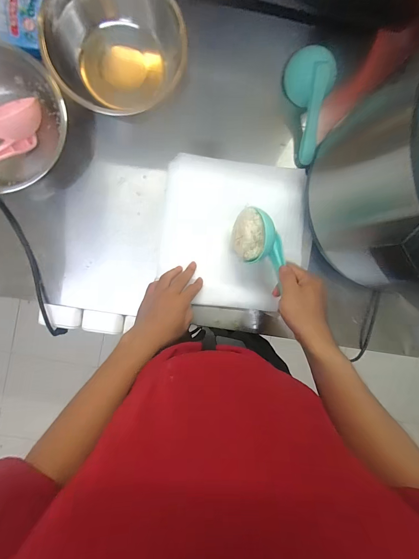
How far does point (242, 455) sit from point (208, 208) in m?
0.44

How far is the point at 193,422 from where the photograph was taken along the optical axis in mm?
270

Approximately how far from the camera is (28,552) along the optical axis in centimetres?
17.9

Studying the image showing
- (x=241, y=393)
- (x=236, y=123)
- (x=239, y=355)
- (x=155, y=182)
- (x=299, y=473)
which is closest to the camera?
(x=299, y=473)

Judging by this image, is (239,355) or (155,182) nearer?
(239,355)

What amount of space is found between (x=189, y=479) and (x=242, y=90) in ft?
2.38

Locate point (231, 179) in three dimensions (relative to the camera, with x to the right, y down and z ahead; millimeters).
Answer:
(45, -204, 570)

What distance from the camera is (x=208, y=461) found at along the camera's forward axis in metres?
0.25

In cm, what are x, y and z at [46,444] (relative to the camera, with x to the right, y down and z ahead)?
(-19.9, 20.1, 34.1)

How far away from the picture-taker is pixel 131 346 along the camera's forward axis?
1.424ft

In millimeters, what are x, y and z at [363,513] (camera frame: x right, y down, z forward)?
(120, 182, 217)

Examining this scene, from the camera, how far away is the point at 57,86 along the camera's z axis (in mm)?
456

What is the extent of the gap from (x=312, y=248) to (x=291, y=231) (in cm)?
5.4

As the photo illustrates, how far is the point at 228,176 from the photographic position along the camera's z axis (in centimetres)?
56.9

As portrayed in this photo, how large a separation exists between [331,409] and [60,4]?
737 millimetres

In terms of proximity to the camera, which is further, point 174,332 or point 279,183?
point 279,183

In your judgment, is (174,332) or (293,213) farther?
(293,213)

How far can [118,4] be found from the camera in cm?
46.0

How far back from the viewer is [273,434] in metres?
0.27

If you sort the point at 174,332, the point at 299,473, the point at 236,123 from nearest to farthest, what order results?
the point at 299,473 → the point at 174,332 → the point at 236,123

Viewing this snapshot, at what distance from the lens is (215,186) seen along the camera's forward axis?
568 mm

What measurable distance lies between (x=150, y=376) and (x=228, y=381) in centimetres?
9.5

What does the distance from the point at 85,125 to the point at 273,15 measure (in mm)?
421
